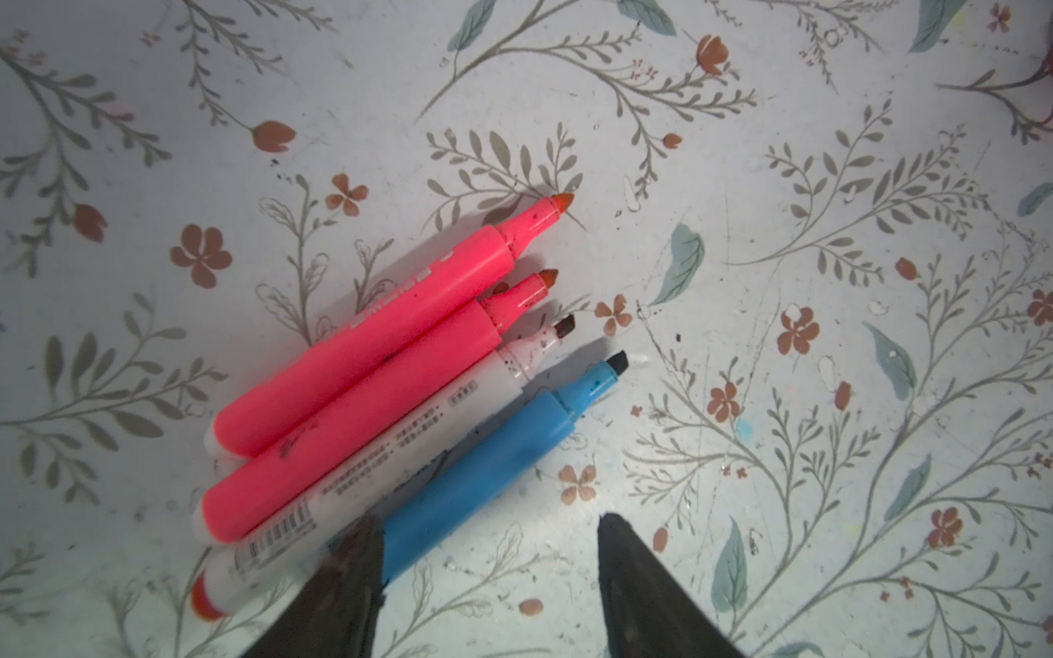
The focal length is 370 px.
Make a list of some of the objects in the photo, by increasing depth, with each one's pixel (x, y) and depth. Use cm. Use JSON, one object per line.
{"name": "red marker", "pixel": [229, 510], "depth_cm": 10.0}
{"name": "white marker", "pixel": [241, 571], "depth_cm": 10.0}
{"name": "red marker", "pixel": [254, 421], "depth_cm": 10.1}
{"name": "blue marker", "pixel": [430, 516], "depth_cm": 10.8}

